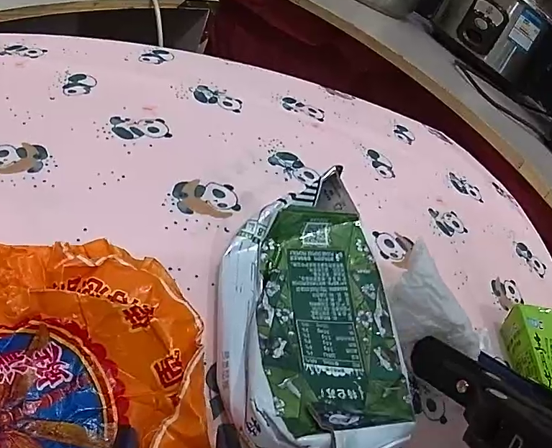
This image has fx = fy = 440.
Guess how far pixel x=294, y=368 is from the lens. Answer in inches.
Answer:
5.9
Please tell me the depth of pixel x=292, y=395 as seen from the camera. Answer in inches.
Answer:
5.4
Is pixel x=39, y=97 or is pixel x=261, y=303 the farther one from the camera?
Answer:
pixel x=39, y=97
what is distance of pixel x=244, y=329 to the camera
Answer in inches.
Answer:
6.3
Is pixel x=172, y=154 less than 5 inches out from the lens?
Answer:
No
What depth does the camera see pixel x=175, y=398 at in inches?
Answer:
4.3
